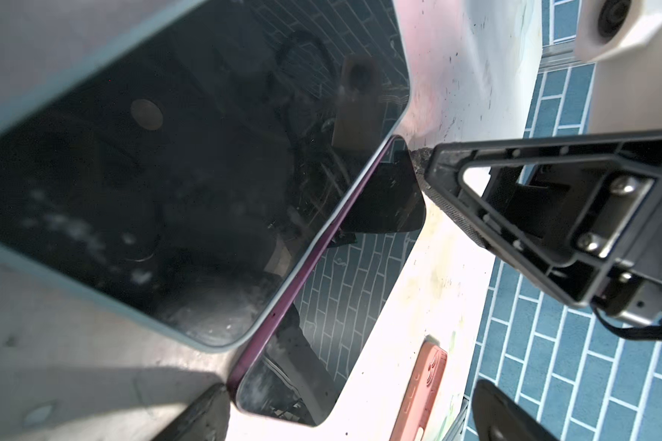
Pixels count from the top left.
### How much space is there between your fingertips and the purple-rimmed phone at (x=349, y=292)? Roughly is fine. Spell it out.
five centimetres

